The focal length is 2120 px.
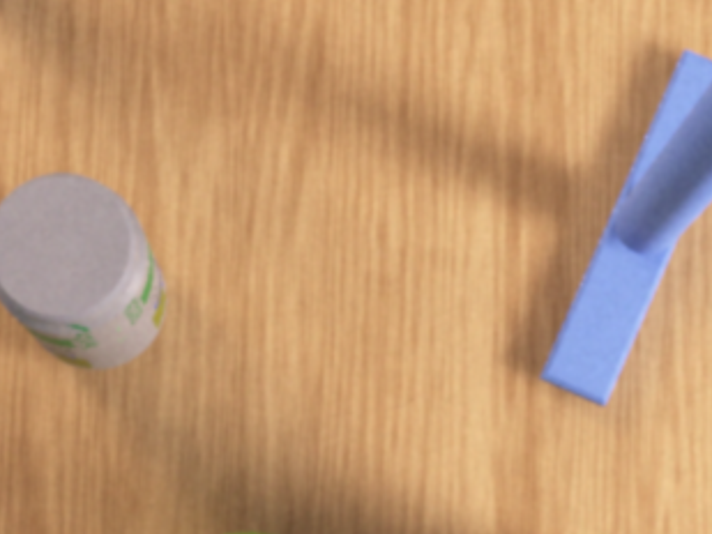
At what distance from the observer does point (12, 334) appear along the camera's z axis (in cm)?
92.9

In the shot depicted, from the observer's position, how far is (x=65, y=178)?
79.9cm

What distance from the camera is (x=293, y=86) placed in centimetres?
95.1

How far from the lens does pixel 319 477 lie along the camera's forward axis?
3.024 feet

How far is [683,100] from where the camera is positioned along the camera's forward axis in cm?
94.0

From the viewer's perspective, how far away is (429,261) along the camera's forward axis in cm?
93.8
